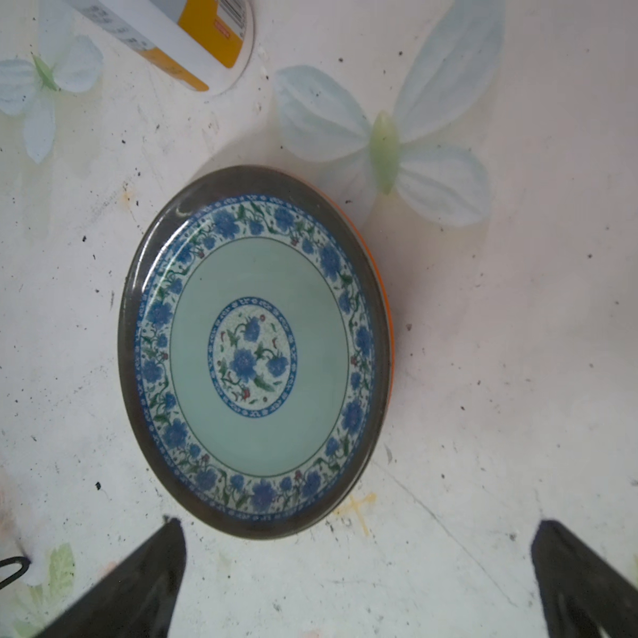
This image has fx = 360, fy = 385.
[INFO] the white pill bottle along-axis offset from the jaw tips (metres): 0.127
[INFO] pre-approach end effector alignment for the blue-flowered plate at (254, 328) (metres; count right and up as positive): -0.048, +0.014
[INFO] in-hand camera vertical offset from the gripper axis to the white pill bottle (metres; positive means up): +0.126
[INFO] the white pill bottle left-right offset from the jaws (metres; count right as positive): -0.067
